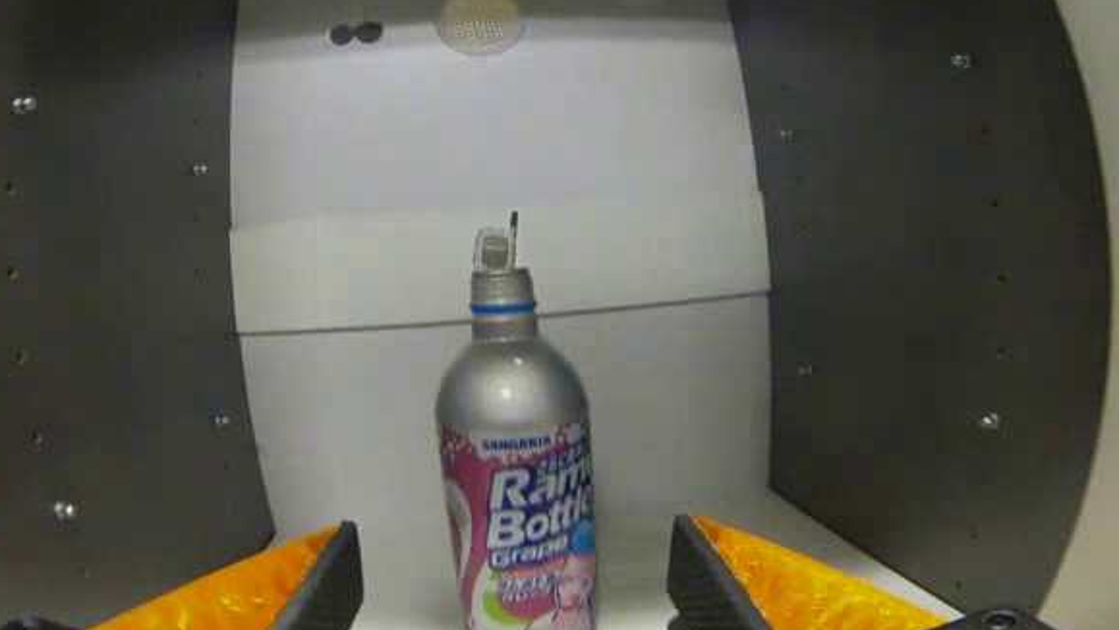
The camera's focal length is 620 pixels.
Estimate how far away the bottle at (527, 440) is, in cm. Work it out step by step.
Actual size ≈ 5.5 cm
Endpoints: (439, 449), (589, 434)
Size in pixels = √((589 − 439)² + (449 − 434)²) = 151 px
Depth = focal length × actual size ÷ size in pixels = 620 × 5.5 ÷ 151 = 22.6 cm
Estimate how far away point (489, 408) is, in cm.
20.9
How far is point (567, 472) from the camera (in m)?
0.212
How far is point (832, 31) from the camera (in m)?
0.277
